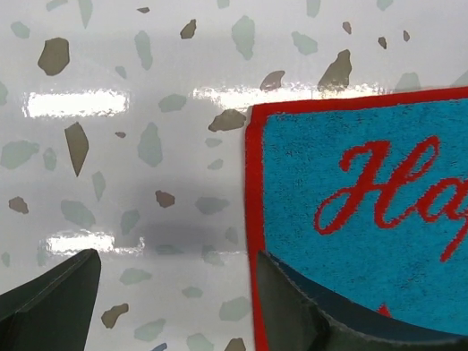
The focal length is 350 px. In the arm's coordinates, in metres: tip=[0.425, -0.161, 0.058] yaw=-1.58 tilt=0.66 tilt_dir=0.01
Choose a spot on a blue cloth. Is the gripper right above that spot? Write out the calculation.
Blue cloth: at (373, 265)
Where the gripper would land: (180, 229)
Offset right in the picture ~ 0.109 m
Offset up in the picture ~ -0.021 m
Picture right, in the arm's axes = (cos(yaw), sin(yaw)) = (cos(-1.58), sin(-1.58)) = (-0.009, -1.000)
Picture up, in the arm's axes = (-sin(yaw), cos(yaw)) = (1.000, -0.009)
Move = offset right * picture right + offset up * picture up = 0.109 * (-0.009, -1.000) + (-0.021) * (1.000, -0.009) = (-0.022, -0.109) m
Target = tip + move = (0.425, -0.161) + (-0.022, -0.109) = (0.403, -0.270) m
Length of the move = sqrt((-0.022)**2 + (-0.109)**2) = 0.111 m
Lined up (within 0.02 m)? 0.111 >= 0.02, so no
